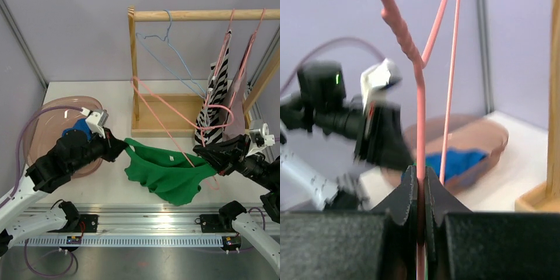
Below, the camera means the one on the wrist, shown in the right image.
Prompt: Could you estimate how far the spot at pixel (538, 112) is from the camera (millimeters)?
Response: 861 mm

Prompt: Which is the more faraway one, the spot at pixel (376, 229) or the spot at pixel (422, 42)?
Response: the spot at pixel (422, 42)

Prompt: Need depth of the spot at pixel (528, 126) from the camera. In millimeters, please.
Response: 934 mm

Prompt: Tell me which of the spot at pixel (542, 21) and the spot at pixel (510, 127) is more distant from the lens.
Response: the spot at pixel (510, 127)

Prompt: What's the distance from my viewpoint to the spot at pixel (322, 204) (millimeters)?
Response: 574 mm

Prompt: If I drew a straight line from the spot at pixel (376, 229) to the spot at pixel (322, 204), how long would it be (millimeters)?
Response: 610 mm

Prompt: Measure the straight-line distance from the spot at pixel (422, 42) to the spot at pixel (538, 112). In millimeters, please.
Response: 517 mm

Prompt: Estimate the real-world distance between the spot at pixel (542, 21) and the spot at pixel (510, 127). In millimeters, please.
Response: 450 mm

